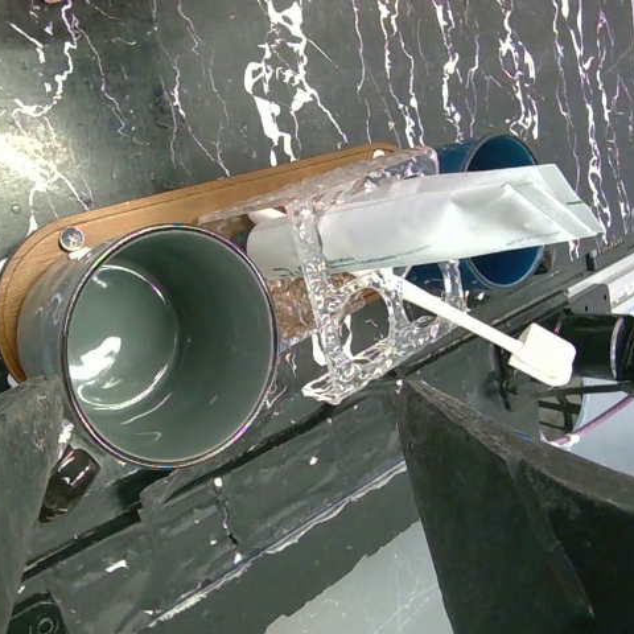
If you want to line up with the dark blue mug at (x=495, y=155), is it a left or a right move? Right.
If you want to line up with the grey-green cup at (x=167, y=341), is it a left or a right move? Left.
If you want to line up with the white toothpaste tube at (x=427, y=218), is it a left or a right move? Right.
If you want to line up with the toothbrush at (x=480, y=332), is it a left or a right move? Right.
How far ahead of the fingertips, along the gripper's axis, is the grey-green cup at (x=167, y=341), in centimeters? 9.8 cm forward.
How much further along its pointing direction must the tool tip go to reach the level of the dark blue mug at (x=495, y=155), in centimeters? About 20.8 cm.
